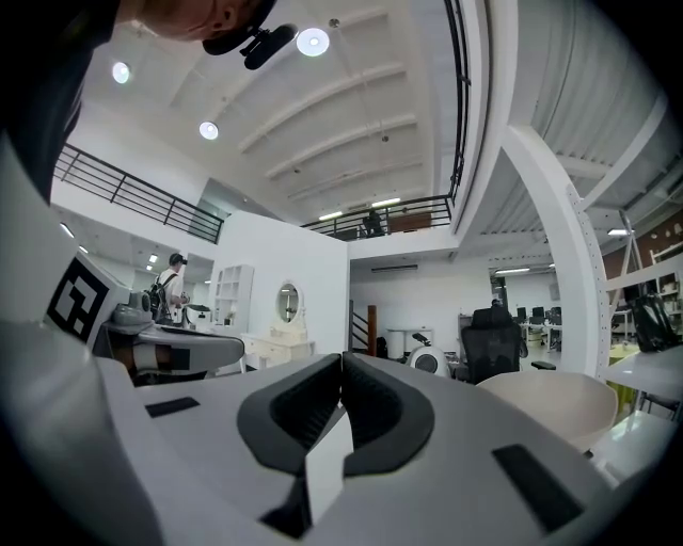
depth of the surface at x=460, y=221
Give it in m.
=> 2.30
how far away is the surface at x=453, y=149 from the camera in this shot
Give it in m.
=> 3.68
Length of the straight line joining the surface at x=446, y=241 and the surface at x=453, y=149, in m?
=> 3.62
